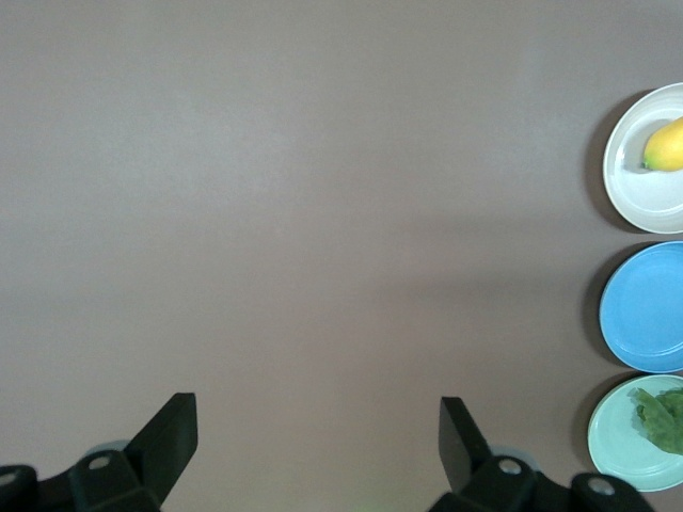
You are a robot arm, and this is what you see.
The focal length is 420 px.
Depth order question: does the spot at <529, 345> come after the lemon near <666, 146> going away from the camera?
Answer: yes
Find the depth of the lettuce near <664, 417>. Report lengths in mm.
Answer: 623 mm
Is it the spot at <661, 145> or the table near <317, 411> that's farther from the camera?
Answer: the table near <317, 411>
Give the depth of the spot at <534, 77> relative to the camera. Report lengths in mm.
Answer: 552 mm
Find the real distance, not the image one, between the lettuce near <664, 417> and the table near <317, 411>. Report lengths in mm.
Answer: 528 mm
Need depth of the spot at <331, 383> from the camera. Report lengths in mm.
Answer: 633 mm
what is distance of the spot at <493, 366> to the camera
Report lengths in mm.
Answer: 629 mm
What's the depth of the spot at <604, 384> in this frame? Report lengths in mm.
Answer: 636 mm
